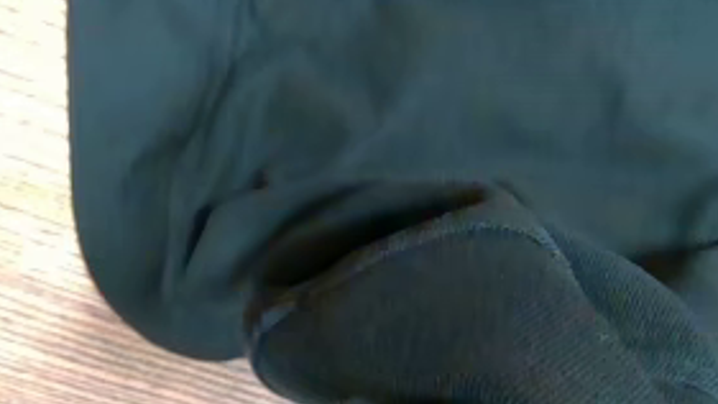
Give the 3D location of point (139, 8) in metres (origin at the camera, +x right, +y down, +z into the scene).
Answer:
(-0.075, -0.066, 0.289)

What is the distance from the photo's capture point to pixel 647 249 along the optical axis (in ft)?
1.010

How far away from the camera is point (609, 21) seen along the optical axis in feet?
0.999

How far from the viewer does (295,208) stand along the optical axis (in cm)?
28.6

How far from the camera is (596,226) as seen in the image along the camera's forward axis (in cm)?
30.8

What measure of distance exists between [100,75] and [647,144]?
0.644 ft

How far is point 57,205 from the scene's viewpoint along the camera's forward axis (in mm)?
295

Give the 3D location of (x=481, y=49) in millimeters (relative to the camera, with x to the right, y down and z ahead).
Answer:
(44, -54, 301)

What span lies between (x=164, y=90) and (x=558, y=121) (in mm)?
140

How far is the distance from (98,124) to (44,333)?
7.7 centimetres

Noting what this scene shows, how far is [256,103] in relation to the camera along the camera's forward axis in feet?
0.956

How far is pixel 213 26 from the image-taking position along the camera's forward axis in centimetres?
28.9

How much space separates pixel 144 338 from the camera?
0.297 metres

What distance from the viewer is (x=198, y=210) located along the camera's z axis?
11.27 inches

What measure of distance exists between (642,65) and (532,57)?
0.134 ft

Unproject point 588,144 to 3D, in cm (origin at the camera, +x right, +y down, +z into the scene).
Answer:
(8.4, -2.1, 30.5)
